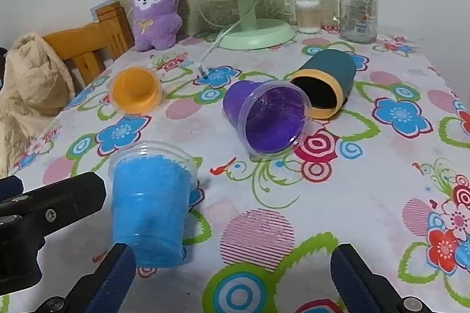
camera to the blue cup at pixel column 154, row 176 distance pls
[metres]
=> About 0.193 m
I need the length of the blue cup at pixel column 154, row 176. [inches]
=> About 3.8 in
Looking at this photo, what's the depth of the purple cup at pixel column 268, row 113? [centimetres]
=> About 29.7 cm
